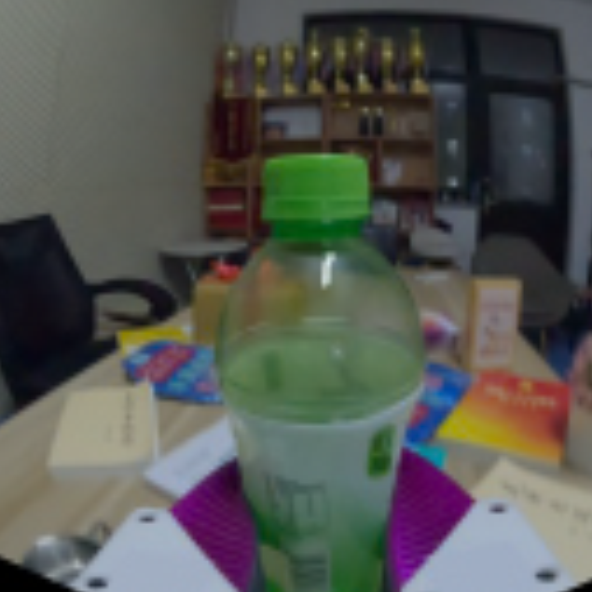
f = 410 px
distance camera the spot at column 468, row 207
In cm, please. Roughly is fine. 300 centimetres.
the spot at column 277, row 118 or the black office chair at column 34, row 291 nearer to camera Should be the black office chair at column 34, row 291.
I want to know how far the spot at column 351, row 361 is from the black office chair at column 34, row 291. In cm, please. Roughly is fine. Straight line: 154 centimetres.
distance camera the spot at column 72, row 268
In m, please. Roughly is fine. 1.46 metres.
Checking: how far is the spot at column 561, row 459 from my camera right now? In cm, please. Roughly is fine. About 36 centimetres.
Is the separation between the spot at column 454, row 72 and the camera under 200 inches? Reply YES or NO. YES
